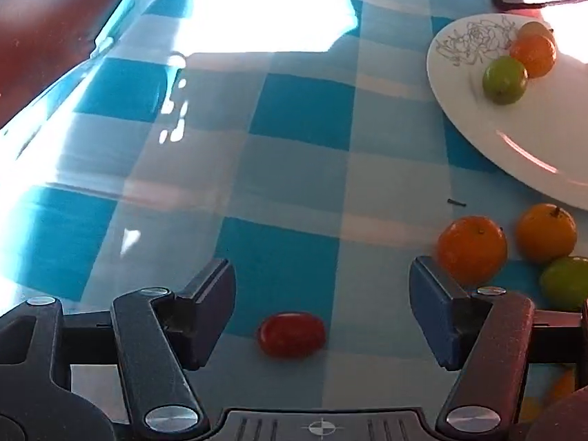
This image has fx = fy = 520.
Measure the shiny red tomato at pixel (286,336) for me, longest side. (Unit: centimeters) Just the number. 2.7
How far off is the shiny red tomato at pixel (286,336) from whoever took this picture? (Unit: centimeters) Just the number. 19.0
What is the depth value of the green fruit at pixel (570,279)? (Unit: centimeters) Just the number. 21.1
